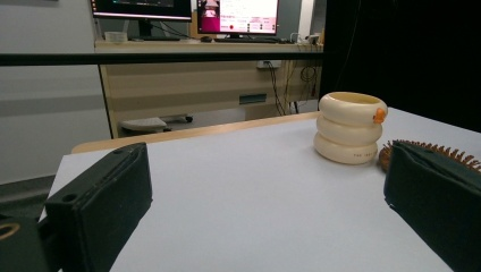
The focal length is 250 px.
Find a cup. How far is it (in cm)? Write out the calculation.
Position in the image: (353, 115)
Edge pixels: (317, 123), (381, 132)
Size in pixels = √((381 - 317)² + (132 - 123)²) = 65 px
Physical size ≈ 9.6 cm
Depth = focal length · physical size / size in pixels = 250 · 9.6 / 65 = 36.9 cm
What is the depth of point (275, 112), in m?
1.895
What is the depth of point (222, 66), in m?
1.538
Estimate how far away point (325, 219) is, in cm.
27.5
